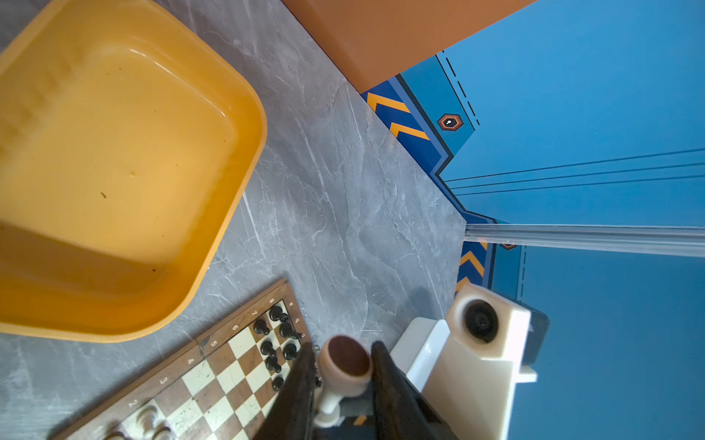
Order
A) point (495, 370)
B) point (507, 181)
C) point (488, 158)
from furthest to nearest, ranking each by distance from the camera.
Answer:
point (507, 181) → point (488, 158) → point (495, 370)

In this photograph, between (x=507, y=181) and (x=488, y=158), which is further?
(x=507, y=181)

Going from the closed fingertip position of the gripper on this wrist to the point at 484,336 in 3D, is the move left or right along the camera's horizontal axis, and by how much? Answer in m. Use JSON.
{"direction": "right", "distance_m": 0.078}

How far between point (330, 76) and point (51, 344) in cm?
44.6

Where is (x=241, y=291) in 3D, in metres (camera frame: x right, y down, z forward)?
(-0.130, 0.091, 0.316)

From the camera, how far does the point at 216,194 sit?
0.283 meters

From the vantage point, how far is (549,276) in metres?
0.657

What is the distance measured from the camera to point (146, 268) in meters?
0.249

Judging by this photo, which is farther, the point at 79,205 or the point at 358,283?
the point at 358,283

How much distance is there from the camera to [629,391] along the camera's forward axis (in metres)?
0.499

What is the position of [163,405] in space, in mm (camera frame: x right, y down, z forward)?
(-180, 178, 247)

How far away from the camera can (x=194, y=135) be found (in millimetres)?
279

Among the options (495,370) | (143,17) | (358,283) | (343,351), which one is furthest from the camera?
(358,283)

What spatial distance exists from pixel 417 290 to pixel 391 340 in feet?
0.431

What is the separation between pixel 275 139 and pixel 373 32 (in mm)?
213

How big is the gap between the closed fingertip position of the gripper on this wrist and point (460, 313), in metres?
0.087

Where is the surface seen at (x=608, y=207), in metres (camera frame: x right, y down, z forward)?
(0.579, -0.016, 0.539)

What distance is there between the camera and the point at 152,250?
0.252 meters

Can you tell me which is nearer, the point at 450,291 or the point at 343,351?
the point at 343,351

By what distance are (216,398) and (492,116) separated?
1.858 feet

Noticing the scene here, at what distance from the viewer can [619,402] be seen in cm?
50.2

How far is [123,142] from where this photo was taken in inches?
9.40

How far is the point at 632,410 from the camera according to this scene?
488 mm

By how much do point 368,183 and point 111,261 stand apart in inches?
14.86

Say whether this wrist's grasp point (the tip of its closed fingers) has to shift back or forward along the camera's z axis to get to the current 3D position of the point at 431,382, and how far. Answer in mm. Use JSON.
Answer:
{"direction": "forward", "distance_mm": 70}

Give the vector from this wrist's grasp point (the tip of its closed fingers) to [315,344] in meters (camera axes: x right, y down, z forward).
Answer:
(-0.044, 0.141, 0.299)

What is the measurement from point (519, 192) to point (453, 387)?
59.5 centimetres
